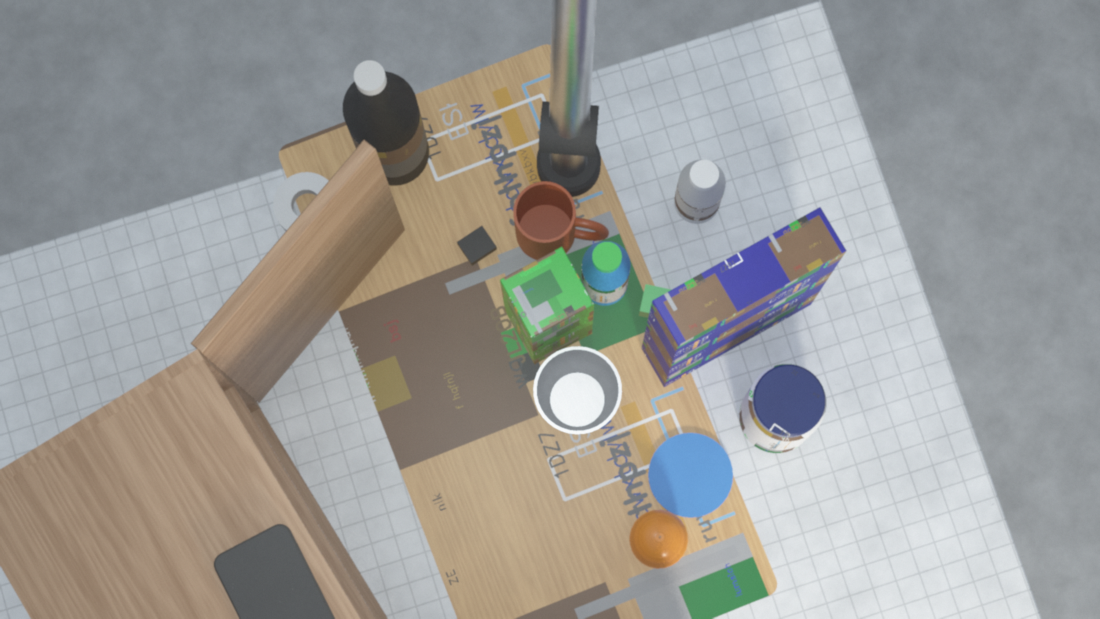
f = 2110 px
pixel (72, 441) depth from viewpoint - 6.2 feet.
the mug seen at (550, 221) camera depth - 7.5 feet.
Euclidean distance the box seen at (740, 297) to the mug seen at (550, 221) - 1.2 feet.
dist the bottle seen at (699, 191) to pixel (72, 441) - 2.3 feet.
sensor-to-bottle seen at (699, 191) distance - 7.2 feet.
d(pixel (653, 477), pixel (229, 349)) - 1.7 feet.
